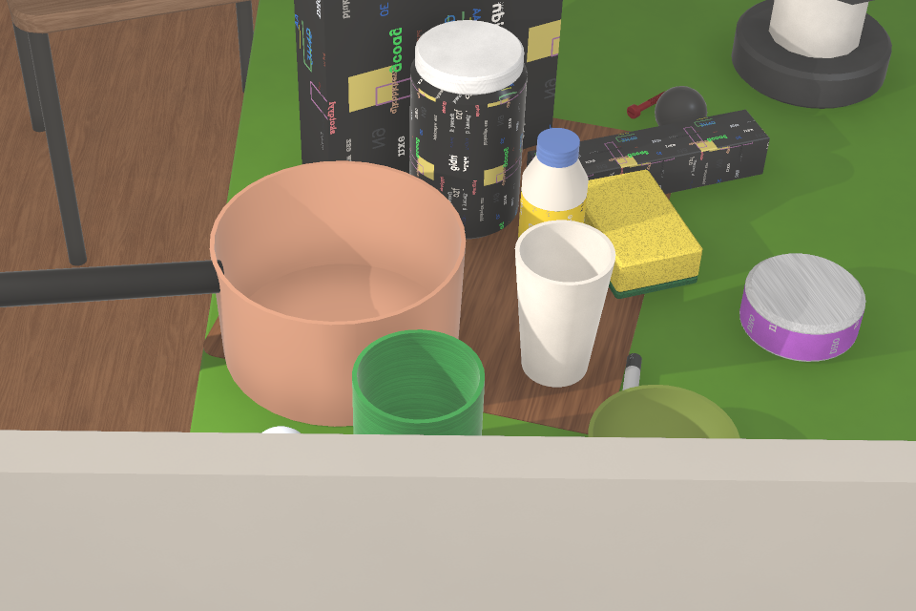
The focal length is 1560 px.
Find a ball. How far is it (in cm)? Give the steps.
Position in the image: (679, 106)
Endpoints: (654, 109), (703, 99)
Apparent size = √((703 − 654)² + (109 − 99)²) = 50 px
Real size ≈ 4.0 cm
Depth = focal length × real size ÷ apparent size = 1560 × 4.0 ÷ 50 = 124.8 cm
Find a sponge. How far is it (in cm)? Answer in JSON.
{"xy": [642, 234], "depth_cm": 115.0}
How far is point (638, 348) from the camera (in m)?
1.109
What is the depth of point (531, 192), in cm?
111.4
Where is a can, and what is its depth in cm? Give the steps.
Position in the image: (801, 307)
Endpoints: (743, 293), (861, 322)
Apparent size = √((861 − 743)² + (322 − 293)²) = 122 px
Real size ≈ 8.3 cm
Depth = focal length × real size ÷ apparent size = 1560 × 8.3 ÷ 122 = 106.1 cm
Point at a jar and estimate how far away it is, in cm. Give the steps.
Position in the image: (469, 120)
Endpoints: (466, 239), (469, 20)
Apparent size = √((469 − 466)² + (239 − 20)²) = 219 px
Real size ≈ 16.3 cm
Depth = focal length × real size ÷ apparent size = 1560 × 16.3 ÷ 219 = 116.1 cm
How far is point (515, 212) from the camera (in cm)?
120.3
